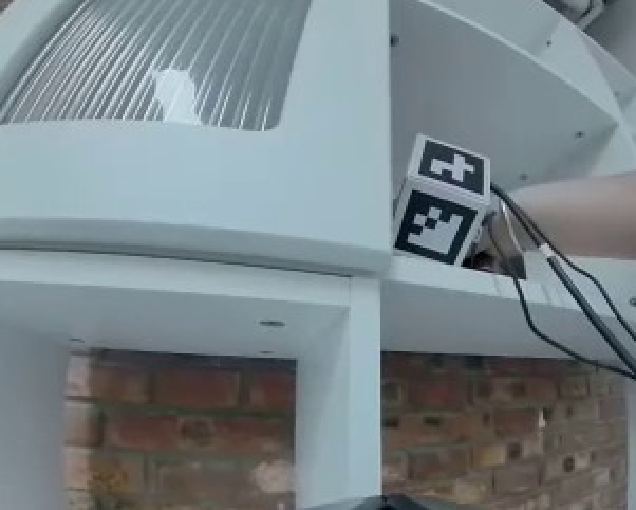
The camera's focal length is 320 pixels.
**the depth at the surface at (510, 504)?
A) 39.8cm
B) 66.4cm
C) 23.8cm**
A

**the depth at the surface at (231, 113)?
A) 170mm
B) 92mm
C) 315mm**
A

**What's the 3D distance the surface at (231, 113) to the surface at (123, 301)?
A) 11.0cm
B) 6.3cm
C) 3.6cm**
A

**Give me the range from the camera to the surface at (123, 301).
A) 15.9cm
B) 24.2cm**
A

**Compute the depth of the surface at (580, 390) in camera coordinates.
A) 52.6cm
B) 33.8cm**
A

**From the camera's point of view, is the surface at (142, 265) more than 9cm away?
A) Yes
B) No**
A

